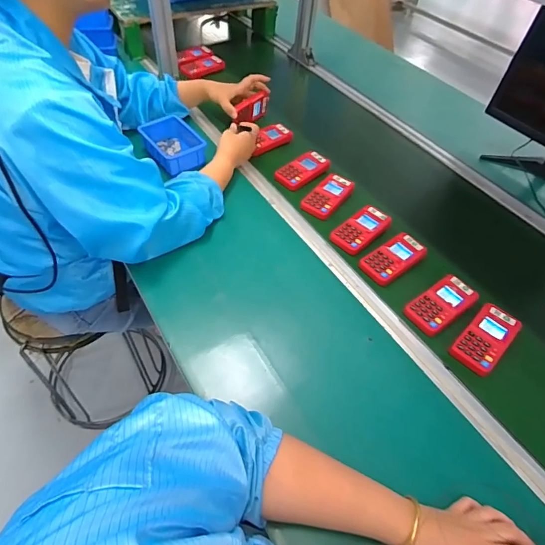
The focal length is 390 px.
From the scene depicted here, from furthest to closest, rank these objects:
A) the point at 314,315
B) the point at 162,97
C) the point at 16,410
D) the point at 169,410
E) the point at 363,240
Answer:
the point at 16,410 → the point at 162,97 → the point at 363,240 → the point at 314,315 → the point at 169,410

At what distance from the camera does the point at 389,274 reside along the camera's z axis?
685 mm

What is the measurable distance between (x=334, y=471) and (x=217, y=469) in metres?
0.17

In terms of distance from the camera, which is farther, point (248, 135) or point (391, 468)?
point (248, 135)

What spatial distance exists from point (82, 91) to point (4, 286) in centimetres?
45.3

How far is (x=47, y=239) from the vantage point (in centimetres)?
65.5

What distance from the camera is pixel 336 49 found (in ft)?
7.81

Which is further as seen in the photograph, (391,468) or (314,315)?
(314,315)

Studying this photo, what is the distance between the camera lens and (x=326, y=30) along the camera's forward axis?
2.34 metres

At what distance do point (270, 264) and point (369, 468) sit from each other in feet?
1.20

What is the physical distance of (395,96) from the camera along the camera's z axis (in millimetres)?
2347

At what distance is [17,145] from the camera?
0.52 meters

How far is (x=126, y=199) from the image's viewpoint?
0.60m

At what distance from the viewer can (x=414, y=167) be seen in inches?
50.27

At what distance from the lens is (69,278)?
2.487 ft

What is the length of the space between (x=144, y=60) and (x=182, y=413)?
3.719 ft

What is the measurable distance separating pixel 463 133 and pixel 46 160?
2.06 metres

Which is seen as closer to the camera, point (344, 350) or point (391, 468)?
point (391, 468)

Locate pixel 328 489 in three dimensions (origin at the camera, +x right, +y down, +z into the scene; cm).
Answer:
(6.1, 23.7, 43.0)

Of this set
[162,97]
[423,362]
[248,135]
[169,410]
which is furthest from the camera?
[162,97]

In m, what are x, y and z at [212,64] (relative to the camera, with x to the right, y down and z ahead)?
(-0.173, -0.605, 1.146)

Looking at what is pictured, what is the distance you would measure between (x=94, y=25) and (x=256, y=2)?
20.33 inches

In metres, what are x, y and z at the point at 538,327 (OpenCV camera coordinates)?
(0.674, 0.140, 1.001)
